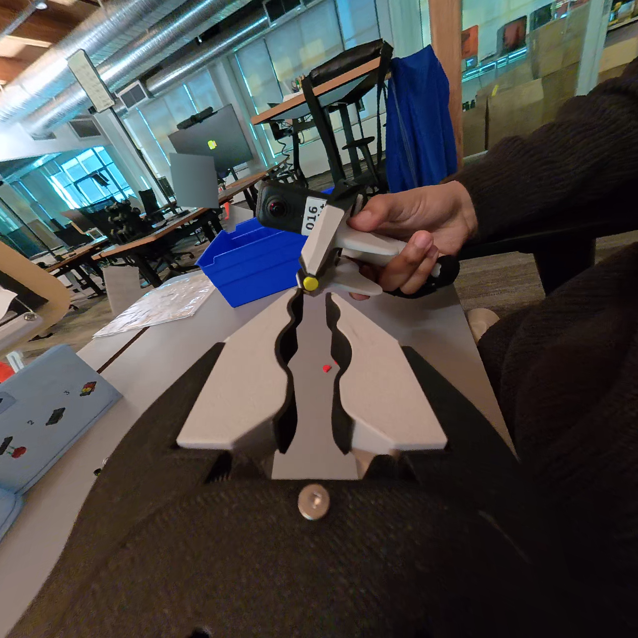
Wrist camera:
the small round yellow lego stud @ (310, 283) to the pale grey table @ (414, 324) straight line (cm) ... 19
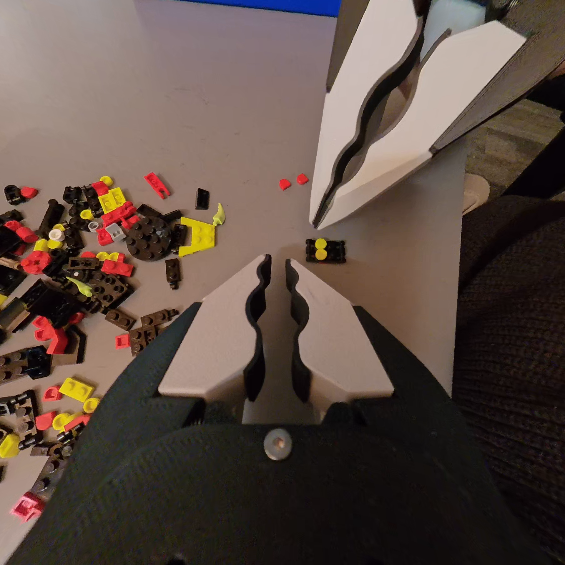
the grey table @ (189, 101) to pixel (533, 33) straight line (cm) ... 23
